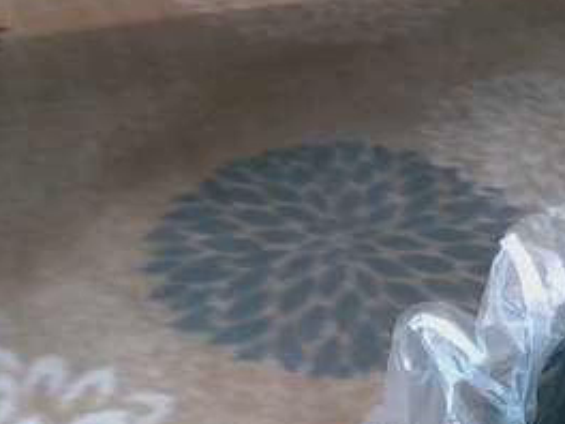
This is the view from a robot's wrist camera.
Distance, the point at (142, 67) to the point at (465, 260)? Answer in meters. 0.558 m
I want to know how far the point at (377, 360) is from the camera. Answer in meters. 0.711 m
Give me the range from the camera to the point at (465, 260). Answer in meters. 0.815 m
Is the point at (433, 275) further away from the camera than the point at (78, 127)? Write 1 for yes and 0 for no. 0
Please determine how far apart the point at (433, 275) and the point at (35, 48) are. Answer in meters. 0.695 m
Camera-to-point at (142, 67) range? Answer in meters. 1.178 m
